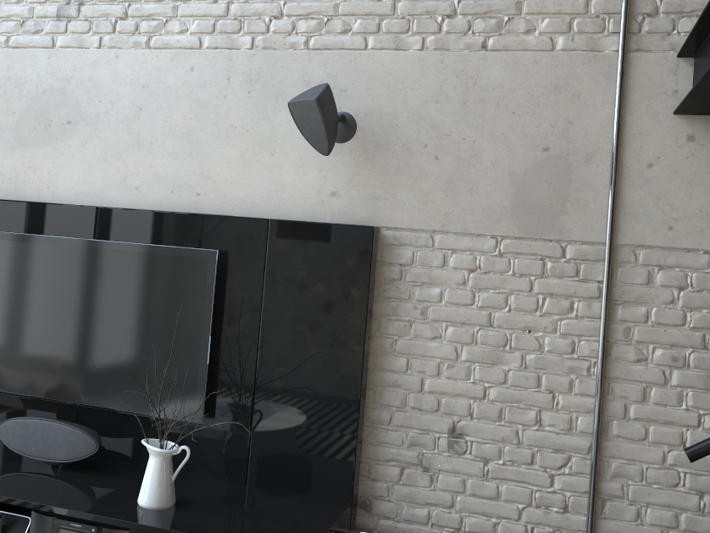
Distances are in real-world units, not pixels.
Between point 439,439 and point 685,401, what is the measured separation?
0.98m

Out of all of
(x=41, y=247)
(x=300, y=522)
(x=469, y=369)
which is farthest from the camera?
(x=41, y=247)

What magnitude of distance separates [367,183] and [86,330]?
1.47 meters

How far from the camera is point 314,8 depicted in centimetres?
336

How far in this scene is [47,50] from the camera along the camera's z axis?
3720 millimetres

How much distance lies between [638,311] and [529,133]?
0.84 metres

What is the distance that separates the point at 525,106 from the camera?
10.2 feet

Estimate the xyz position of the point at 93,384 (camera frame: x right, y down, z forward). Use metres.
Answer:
(-1.20, 0.54, 3.47)

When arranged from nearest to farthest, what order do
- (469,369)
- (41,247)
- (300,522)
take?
(300,522)
(469,369)
(41,247)

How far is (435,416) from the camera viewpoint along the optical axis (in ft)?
10.6

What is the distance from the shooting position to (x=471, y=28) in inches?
125

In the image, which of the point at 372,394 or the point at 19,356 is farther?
the point at 19,356

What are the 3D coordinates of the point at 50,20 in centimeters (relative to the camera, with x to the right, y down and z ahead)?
(-155, -125, 372)

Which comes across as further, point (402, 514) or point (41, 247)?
point (41, 247)

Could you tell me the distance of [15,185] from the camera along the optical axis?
376cm

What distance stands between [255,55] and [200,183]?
651 millimetres

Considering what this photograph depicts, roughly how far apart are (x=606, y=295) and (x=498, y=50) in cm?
112

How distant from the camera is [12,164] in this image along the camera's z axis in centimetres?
377

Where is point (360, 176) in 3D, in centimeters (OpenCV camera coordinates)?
(2, -40, 330)

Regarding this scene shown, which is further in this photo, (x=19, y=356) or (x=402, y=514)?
(x=19, y=356)

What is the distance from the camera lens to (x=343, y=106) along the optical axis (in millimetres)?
3321

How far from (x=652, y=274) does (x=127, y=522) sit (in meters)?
2.23

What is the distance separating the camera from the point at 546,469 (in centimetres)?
312
